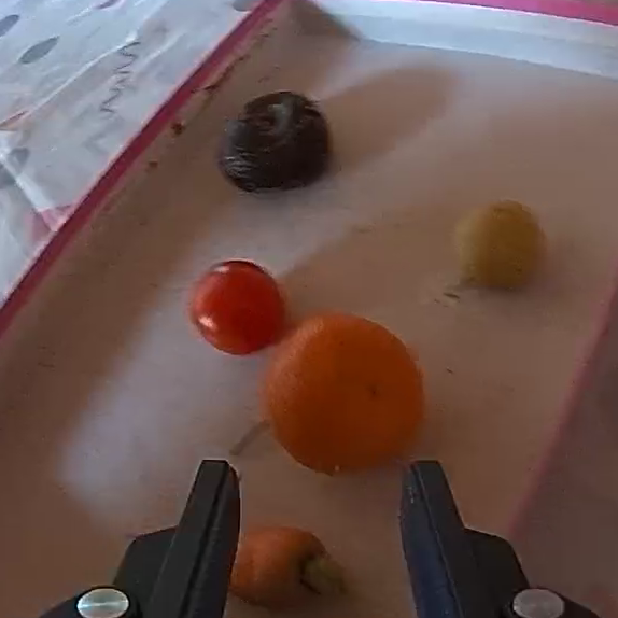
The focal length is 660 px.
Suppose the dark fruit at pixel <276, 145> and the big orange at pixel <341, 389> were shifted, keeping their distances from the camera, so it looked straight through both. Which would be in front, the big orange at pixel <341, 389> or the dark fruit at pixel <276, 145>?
the big orange
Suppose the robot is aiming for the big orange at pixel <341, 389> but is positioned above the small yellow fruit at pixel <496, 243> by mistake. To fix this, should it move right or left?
left
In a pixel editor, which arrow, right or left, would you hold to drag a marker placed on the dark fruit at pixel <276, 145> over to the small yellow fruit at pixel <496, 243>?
right
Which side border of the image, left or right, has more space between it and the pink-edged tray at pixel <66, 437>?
right
